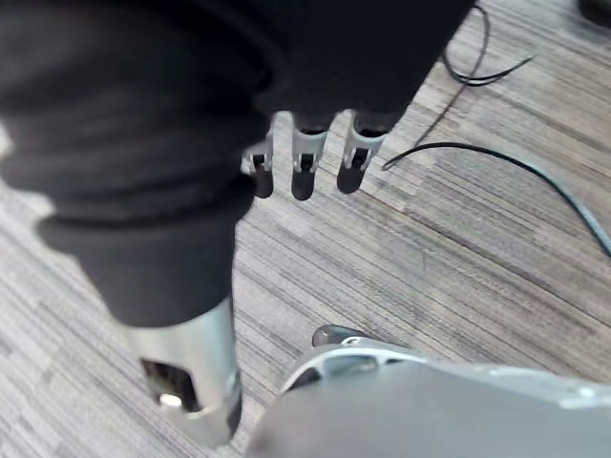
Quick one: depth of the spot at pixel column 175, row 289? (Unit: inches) 2.2 inches.
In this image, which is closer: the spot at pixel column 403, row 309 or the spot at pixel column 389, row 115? The spot at pixel column 389, row 115.
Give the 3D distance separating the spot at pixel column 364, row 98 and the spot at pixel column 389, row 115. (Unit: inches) 1.4 inches.
